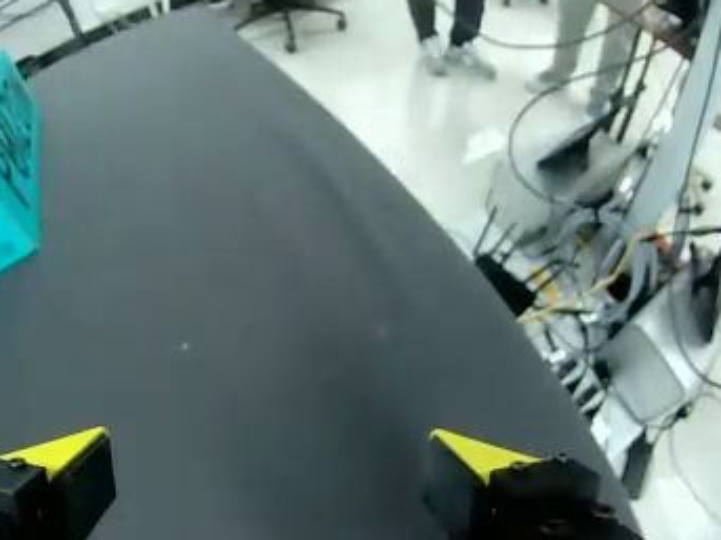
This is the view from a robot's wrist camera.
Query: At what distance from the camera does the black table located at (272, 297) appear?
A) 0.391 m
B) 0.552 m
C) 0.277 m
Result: A
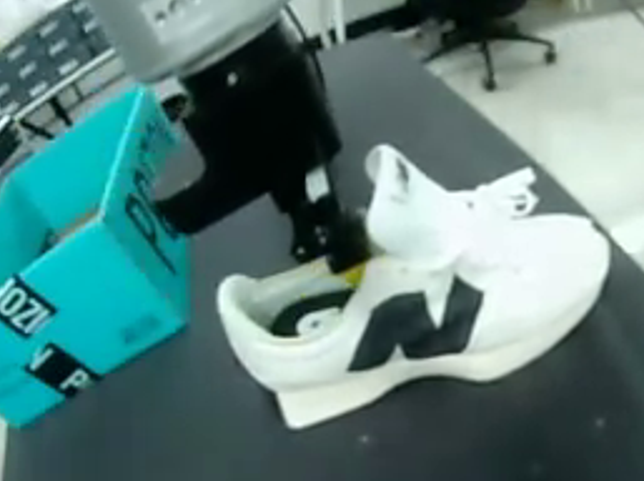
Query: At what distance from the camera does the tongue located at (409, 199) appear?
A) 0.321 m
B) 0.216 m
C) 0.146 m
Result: A
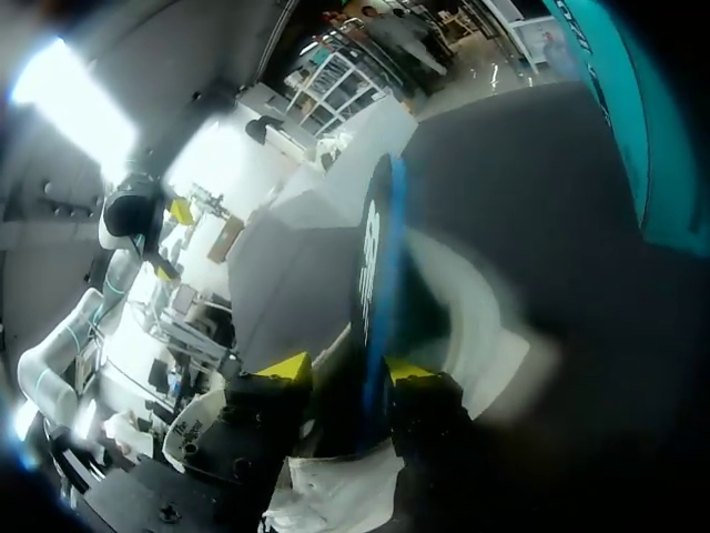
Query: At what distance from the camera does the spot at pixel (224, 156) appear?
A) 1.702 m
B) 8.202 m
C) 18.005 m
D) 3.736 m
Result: D
